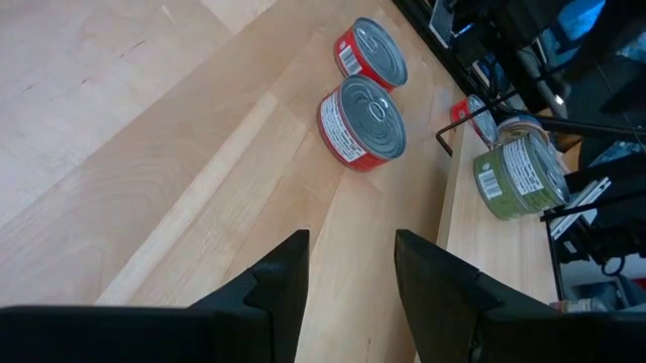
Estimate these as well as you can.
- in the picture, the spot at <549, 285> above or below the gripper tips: below
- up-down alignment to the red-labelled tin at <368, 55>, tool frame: 6.6 cm up
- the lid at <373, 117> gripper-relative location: 3.4 cm to the right; 1.1 cm up; 20.9 cm forward
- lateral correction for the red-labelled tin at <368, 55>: right
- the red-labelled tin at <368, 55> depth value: 33.8 cm
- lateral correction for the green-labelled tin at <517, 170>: right
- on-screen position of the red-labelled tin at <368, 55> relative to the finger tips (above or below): above
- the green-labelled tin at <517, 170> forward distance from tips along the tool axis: 22.8 cm
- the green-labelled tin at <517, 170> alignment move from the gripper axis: 18.9 cm to the right; 4.6 cm down
